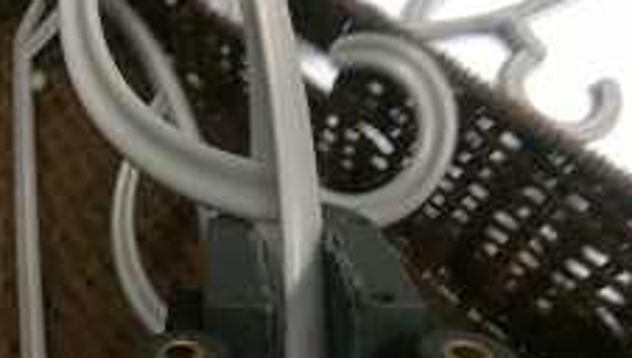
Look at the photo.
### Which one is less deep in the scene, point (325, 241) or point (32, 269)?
point (325, 241)

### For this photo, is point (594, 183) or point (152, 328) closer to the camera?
point (594, 183)

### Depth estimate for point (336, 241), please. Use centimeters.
around 9.6cm

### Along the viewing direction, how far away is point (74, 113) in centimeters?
around 31.4cm

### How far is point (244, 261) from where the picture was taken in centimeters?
around 9.0cm

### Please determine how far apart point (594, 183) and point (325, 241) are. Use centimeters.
around 12.7cm

